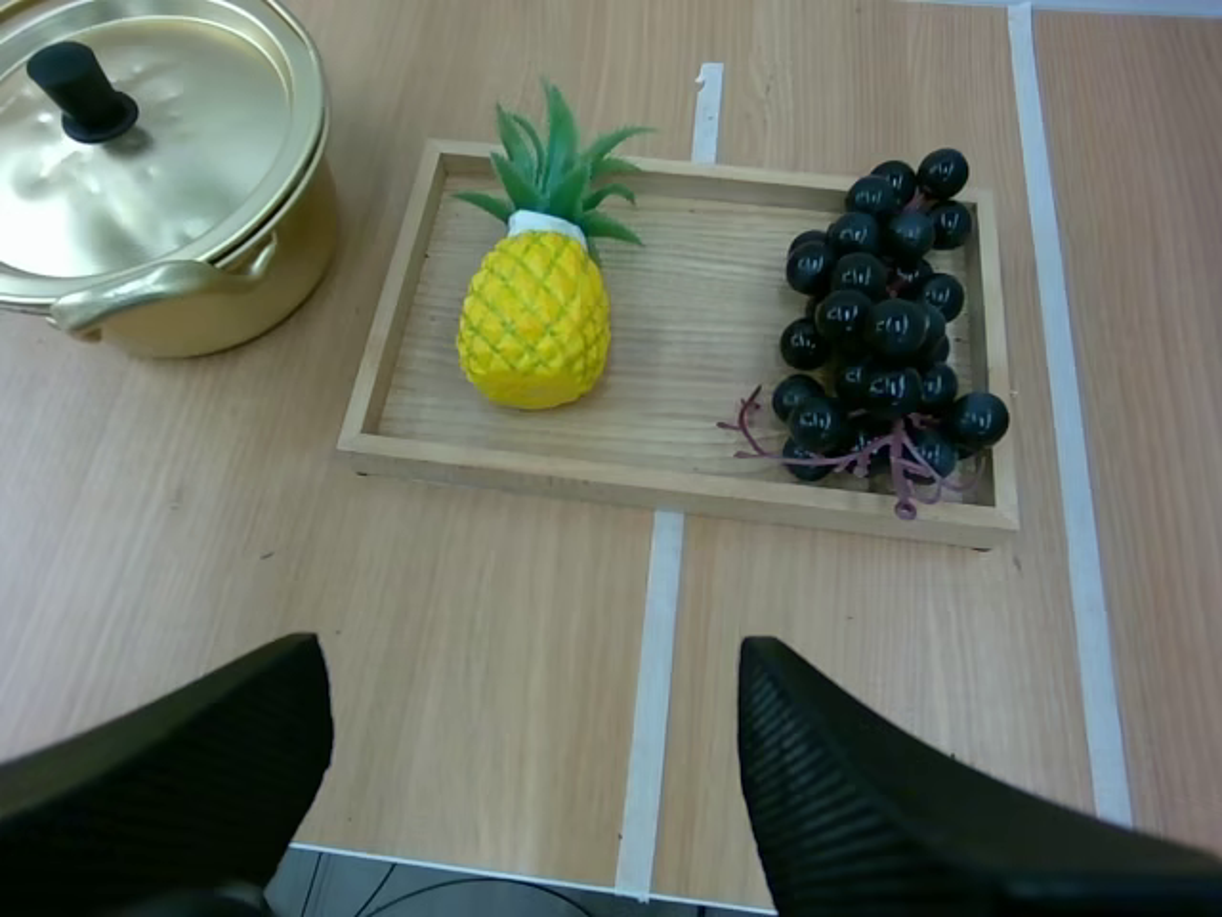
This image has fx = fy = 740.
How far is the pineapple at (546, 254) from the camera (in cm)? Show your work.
Real size ~ 12.3 cm
Endpoints: (539, 407), (555, 88)
Size in pixels = sqrt((555 - 539)**2 + (407 - 88)**2) = 319 px
Distance = focal length * real size / size in pixels = 740 * 12.3 / 319 = 28.5 cm
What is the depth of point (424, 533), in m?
0.303
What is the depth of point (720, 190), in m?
0.343
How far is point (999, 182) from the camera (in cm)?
36.2
